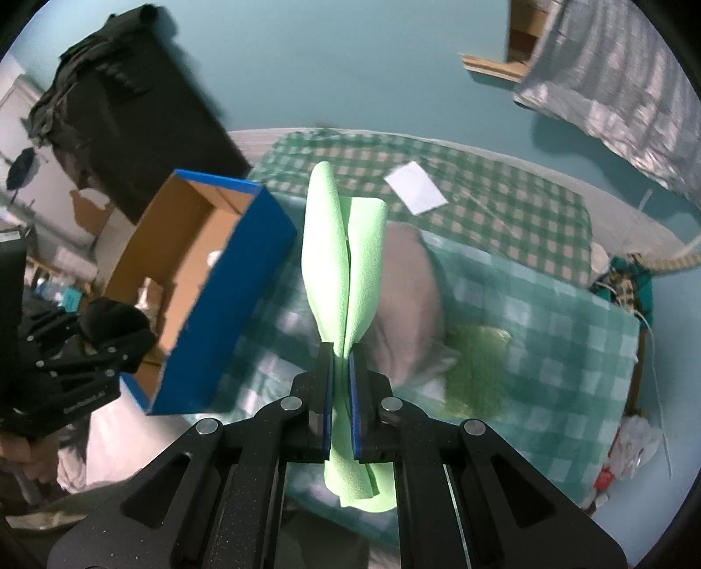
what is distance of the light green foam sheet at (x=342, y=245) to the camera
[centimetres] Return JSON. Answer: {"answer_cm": 12.3}
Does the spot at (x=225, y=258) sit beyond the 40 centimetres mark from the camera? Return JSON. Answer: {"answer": false}
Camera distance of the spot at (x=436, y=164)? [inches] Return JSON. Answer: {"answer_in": 28.7}
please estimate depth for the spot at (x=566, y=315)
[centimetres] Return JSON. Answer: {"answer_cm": 24.9}
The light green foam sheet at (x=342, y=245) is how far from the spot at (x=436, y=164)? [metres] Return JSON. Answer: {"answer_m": 0.756}
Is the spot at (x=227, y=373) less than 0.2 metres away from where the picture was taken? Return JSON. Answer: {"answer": false}
